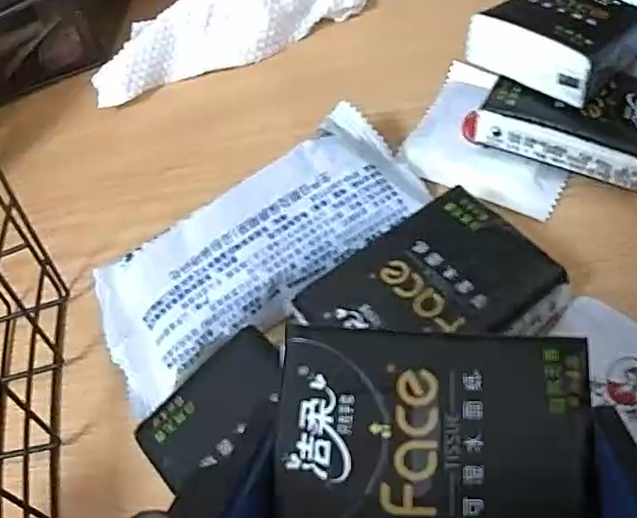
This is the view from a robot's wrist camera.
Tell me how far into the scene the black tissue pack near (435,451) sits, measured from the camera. ~0.099 metres
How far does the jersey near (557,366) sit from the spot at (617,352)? The camera can't see the jersey from here.
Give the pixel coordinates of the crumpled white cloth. (261,8)
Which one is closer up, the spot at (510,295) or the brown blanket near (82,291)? No brown blanket in view, so I can't say.
